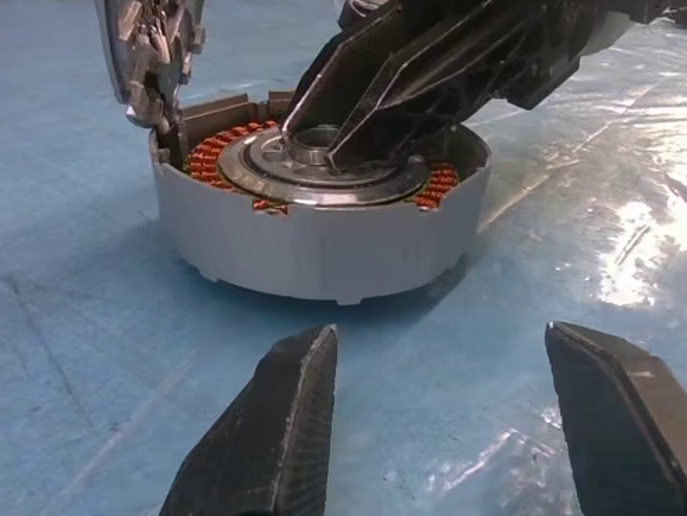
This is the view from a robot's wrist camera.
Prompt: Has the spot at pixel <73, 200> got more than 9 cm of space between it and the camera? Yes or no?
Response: yes

